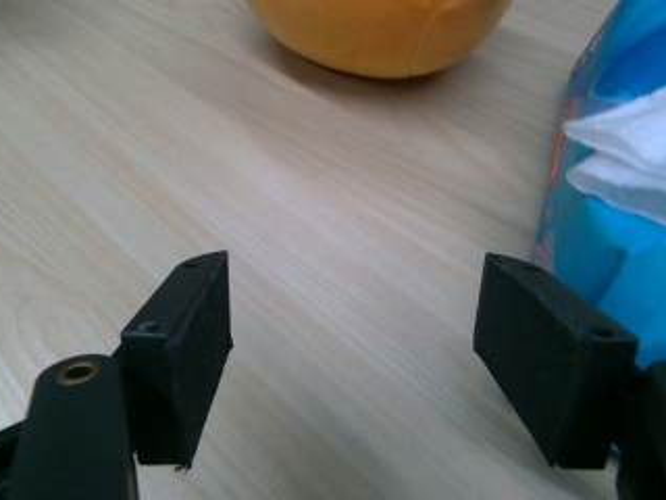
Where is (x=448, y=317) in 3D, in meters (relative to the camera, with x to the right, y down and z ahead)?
(0.040, 0.024, 0.160)

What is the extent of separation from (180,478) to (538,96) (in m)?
0.244

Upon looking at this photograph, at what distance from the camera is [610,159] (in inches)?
4.98

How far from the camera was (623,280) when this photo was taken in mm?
114

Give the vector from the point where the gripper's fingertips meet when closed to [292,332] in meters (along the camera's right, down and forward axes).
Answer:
(-0.017, 0.021, 0.040)

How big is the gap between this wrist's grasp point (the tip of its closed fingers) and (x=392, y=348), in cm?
5.0

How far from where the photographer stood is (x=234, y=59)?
0.813 ft

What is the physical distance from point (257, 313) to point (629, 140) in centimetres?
12.1

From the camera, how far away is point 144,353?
2.56 inches

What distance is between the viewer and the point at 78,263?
16.1 cm

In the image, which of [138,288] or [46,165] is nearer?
[138,288]

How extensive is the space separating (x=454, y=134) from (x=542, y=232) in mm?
76

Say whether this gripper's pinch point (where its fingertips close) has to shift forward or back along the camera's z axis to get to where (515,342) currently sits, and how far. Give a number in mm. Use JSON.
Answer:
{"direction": "back", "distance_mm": 26}

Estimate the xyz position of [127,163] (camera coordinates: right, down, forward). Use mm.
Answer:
(-90, -38, 194)

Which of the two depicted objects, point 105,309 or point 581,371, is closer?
point 581,371

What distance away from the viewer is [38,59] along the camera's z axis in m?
0.236

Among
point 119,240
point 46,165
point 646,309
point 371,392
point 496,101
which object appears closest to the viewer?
point 646,309

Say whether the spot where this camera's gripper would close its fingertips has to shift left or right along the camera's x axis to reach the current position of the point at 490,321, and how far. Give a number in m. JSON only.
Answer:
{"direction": "right", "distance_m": 0.030}

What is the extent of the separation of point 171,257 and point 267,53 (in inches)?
5.73

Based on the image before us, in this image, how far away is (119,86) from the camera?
0.226 m

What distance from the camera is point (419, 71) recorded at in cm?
22.1

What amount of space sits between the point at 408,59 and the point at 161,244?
0.138 m

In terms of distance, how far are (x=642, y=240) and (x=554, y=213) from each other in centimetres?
4.0

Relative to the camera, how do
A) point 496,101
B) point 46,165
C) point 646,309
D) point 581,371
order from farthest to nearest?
point 496,101 → point 46,165 → point 646,309 → point 581,371

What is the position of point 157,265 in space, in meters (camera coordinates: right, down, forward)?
(-0.065, 0.006, 0.164)

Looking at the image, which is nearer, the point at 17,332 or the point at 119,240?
the point at 17,332

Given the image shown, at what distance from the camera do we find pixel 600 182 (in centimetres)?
12.6
